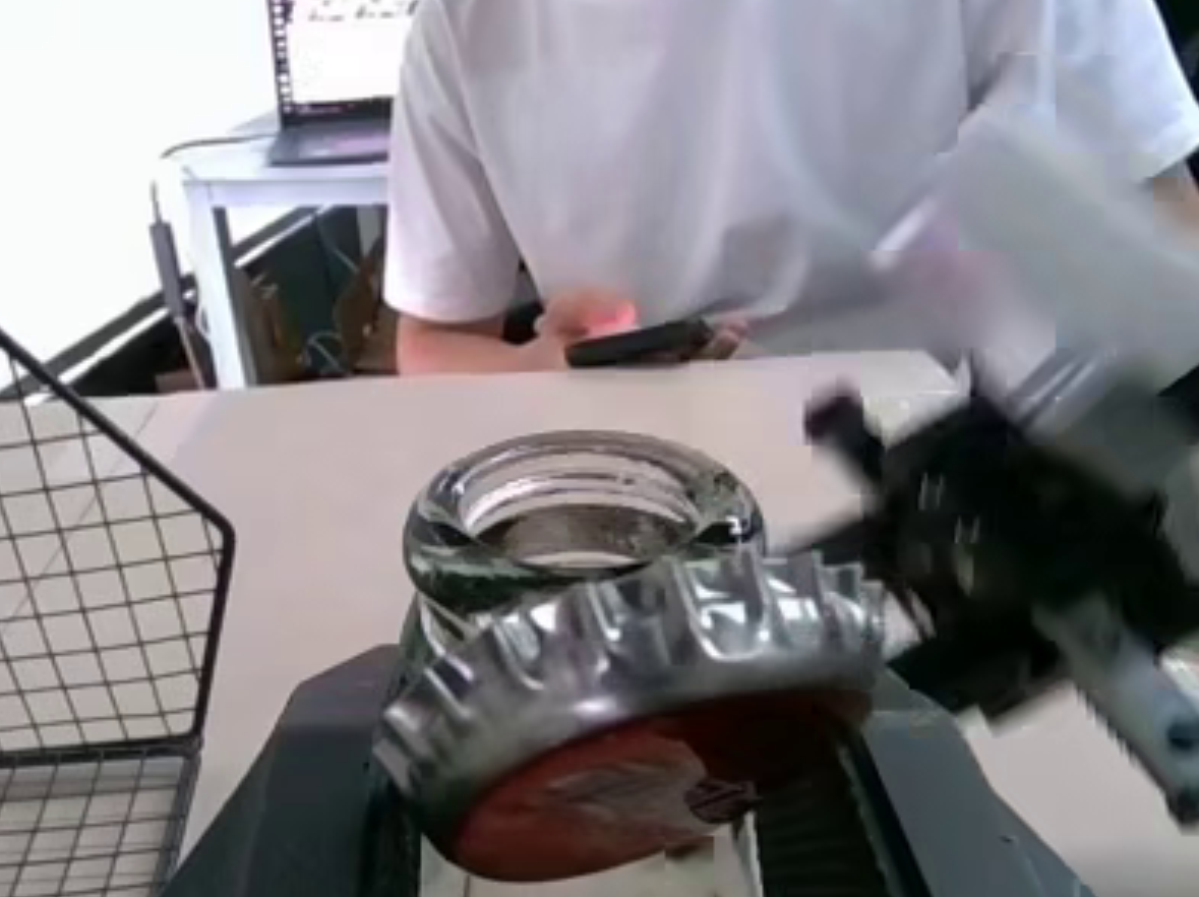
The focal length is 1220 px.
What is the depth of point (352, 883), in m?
0.065
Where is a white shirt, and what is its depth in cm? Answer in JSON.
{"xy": [691, 132], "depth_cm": 74.7}
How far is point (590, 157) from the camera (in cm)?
77.0
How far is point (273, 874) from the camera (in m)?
0.065
